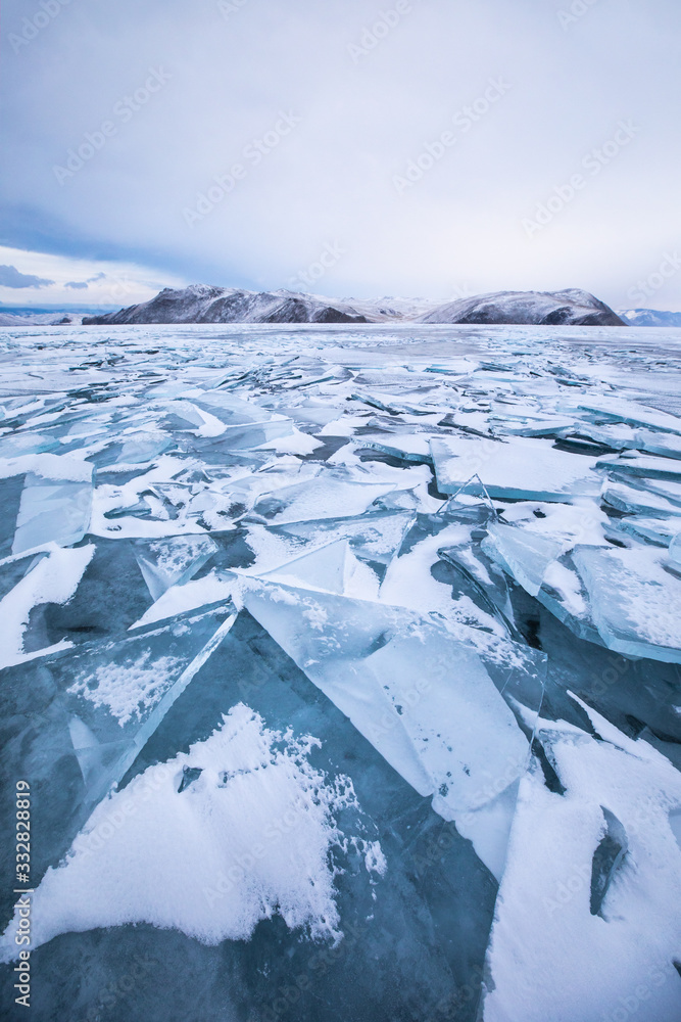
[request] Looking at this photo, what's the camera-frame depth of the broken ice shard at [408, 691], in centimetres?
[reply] Estimated at 116.1 centimetres.
